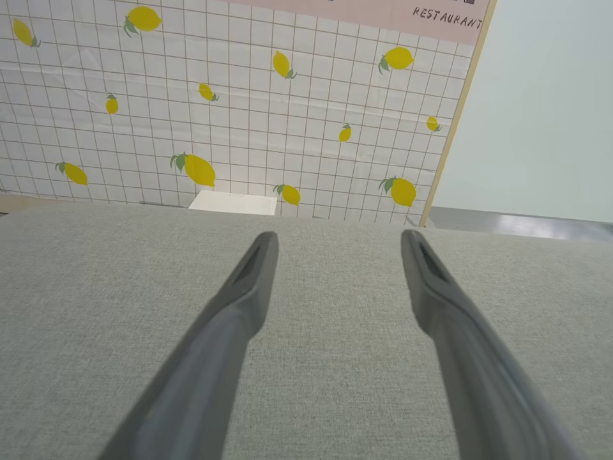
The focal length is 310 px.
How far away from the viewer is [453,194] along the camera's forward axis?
1.06 metres

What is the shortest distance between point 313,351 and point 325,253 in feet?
0.41

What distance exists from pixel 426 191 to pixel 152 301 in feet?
2.58

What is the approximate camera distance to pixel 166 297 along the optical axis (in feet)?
0.88

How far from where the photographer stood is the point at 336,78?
28.43 inches

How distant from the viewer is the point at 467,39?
2.216 ft

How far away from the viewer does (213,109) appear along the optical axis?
2.504ft

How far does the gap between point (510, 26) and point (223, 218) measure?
0.94m

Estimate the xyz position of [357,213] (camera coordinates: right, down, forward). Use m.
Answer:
(0.148, -0.049, 0.906)

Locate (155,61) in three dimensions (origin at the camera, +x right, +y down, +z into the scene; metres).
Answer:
(-0.340, -0.380, 0.705)

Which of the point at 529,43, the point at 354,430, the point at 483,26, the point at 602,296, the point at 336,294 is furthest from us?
the point at 529,43

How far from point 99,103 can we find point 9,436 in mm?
786

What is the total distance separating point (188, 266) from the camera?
30.4 cm

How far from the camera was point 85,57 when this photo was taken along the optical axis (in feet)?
2.30

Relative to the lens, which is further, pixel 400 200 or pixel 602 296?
pixel 400 200

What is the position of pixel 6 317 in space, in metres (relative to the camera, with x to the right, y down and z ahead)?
(-0.225, 0.065, 0.241)

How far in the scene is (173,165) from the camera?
840 mm

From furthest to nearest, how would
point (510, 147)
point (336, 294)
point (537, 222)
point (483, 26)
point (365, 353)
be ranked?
point (537, 222)
point (510, 147)
point (483, 26)
point (336, 294)
point (365, 353)

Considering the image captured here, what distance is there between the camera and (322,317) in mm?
262

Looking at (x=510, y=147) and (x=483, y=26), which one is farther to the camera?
(x=510, y=147)

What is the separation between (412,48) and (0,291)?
79.9 cm

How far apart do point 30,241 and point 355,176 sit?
0.69 meters

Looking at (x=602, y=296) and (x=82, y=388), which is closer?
(x=82, y=388)
